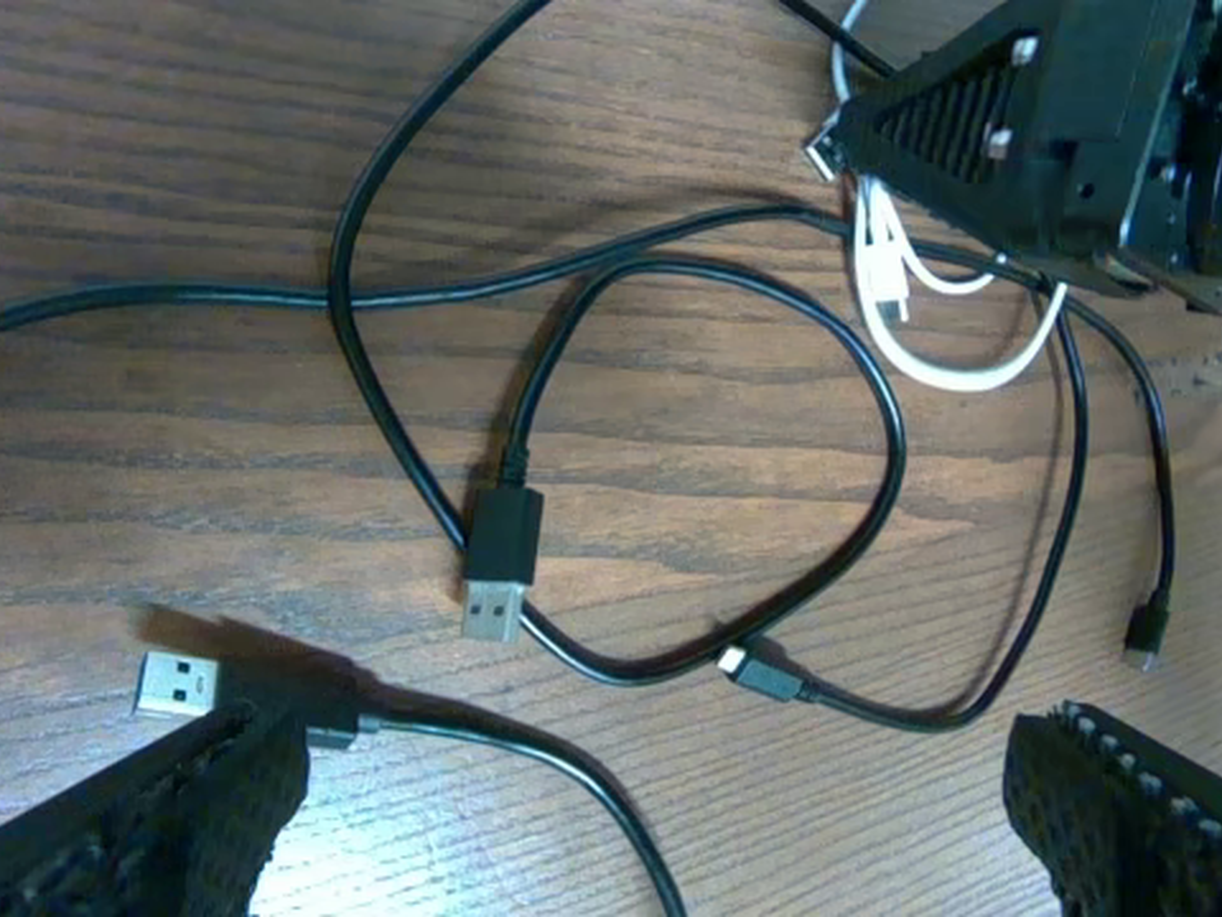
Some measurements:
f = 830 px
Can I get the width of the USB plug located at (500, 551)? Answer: It's about 15 millimetres across.
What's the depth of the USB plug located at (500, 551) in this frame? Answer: 183 millimetres, roughly.
